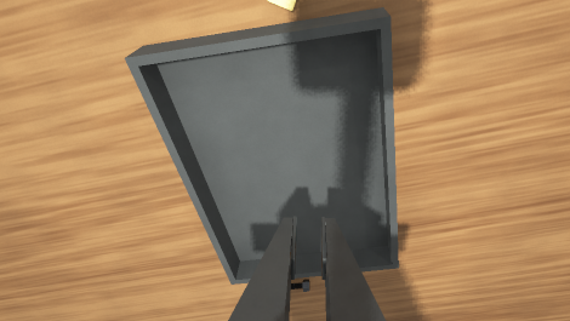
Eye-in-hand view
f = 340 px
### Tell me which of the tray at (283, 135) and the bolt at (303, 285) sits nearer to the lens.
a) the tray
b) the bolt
a

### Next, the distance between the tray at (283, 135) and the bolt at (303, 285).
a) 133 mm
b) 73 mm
a

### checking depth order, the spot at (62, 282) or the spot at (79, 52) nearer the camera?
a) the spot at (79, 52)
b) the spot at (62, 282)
a

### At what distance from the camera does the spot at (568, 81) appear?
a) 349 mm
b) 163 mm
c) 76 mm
b

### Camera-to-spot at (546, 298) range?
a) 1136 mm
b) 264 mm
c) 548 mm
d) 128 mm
b

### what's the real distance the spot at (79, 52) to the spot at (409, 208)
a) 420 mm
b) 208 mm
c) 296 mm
b

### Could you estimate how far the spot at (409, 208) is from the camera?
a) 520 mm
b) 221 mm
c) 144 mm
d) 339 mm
b

